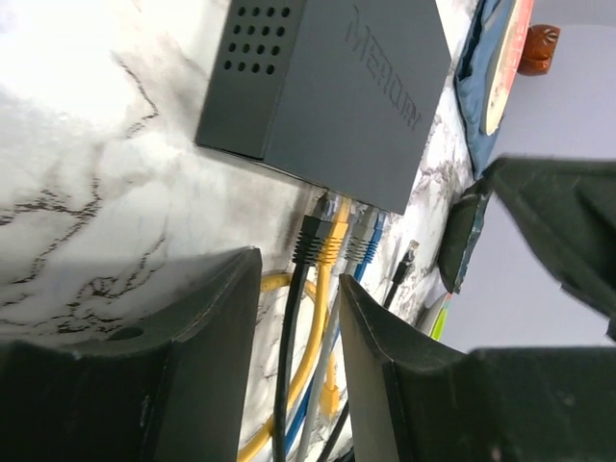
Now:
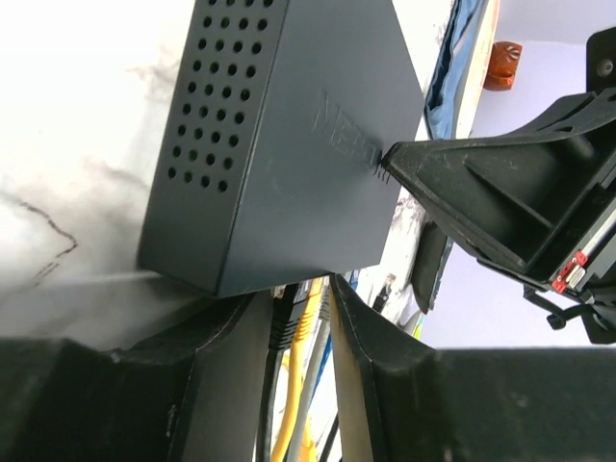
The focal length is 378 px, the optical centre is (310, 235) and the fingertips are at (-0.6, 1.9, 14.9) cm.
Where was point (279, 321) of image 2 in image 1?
[305, 236]
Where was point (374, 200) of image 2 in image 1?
[400, 144]
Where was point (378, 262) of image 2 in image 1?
[403, 213]
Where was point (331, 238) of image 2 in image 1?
[358, 160]
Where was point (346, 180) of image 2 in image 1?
[372, 107]
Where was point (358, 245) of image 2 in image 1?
[384, 187]
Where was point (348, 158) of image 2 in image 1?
[377, 84]
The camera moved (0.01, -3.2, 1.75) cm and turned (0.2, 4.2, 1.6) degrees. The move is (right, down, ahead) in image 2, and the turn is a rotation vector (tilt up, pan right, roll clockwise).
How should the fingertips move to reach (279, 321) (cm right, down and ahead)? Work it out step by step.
In image 1: (305, 236)
Lens distortion: small
With the camera's turn undone = (305, 236) rotated by (-0.2, -4.2, -1.6) degrees = (277, 238)
Disparity in y = 238 − 321 = -83 px
Pixels from centre = 238 − 235 = 3 px
Depth = (focal length × move down − pixels from centre × move ahead) ÷ disparity = (378 × (-3.2) − 3 × 1.75) ÷ (-83) = (-1209.6 − 5.25) ÷ (-83) = -1214.85 ÷ (-83) = 14.6 cm
Right of the camera = (x − centre x) × depth ÷ focal length = (279 − 310) × 14.6 ÷ 378 = -1.2 cm
Down from the camera = (y − centre y) × depth ÷ focal length = (321 − 235) × 14.6 ÷ 378 = 3.3 cm
Offset = (right, down, depth) − fingertips = (-1.2, 3.3, 14.6) − (-0.6, 1.9, 14.9) = (-0.6, 1.4, -0.3) cm
Between the fingers? yes
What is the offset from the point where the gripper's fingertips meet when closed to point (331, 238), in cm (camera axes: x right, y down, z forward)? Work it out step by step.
In image 1: (358, 160)
Lens distortion: small
With the camera's turn undone = (358, 160) rotated by (-0.2, -4.2, -1.6) degrees = (328, 161)
Disparity in y = 161 − 238 = -77 px
Pixels from centre = 161 − 235 = -74 px
Depth = (focal length × move down − pixels from centre × move ahead) ÷ disparity = (378 × (-3.2) − (-74) × 1.75) ÷ (-77) = (-1209.6 − (-129.5)) ÷ (-77) = -1080.1 ÷ (-77) = 14.0 cm
Right of the camera = (x − centre x) × depth ÷ focal length = (331 − 310) × 14.0 ÷ 378 = 0.8 cm
Down from the camera = (y − centre y) × depth ÷ focal length = (238 − 235) × 14.0 ÷ 378 = 0.1 cm
Offset = (right, down, depth) − fingertips = (0.8, 0.1, 14.0) − (-0.6, 1.9, 14.9) = (1.4, -1.8, -0.9) cm
Between the fingers? no
